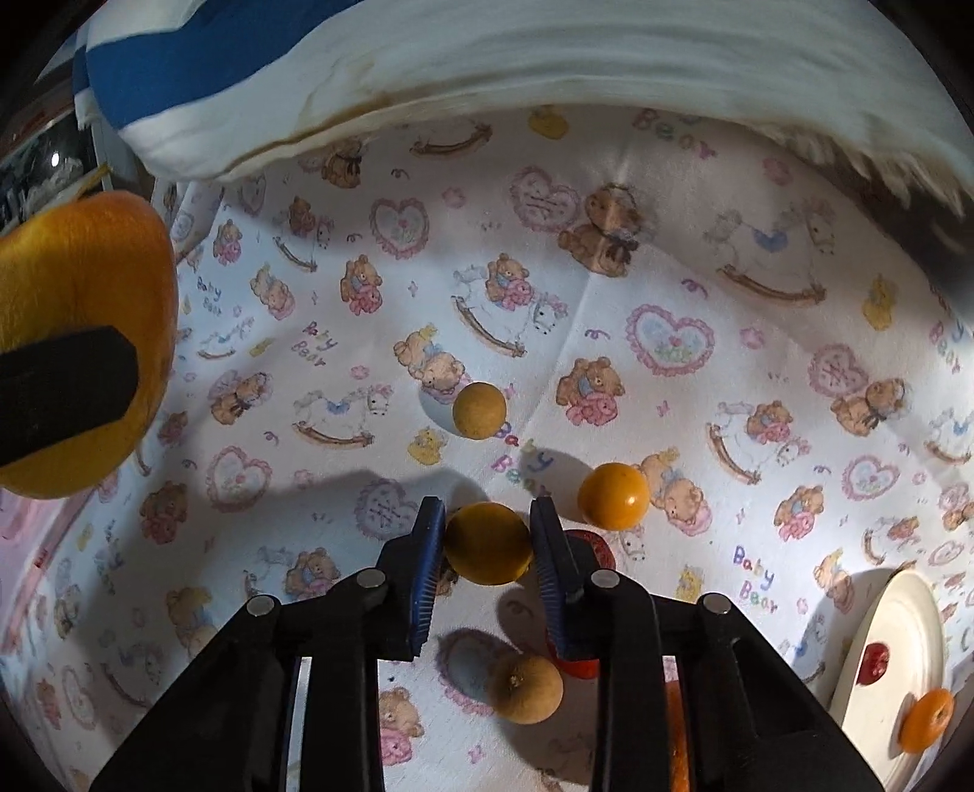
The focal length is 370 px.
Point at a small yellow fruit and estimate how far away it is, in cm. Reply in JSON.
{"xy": [478, 408], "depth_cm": 15.6}
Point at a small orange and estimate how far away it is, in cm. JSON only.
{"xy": [613, 493], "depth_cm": 13.1}
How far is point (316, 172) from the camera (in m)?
0.157
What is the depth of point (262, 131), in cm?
7.4
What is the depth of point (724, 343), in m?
0.122
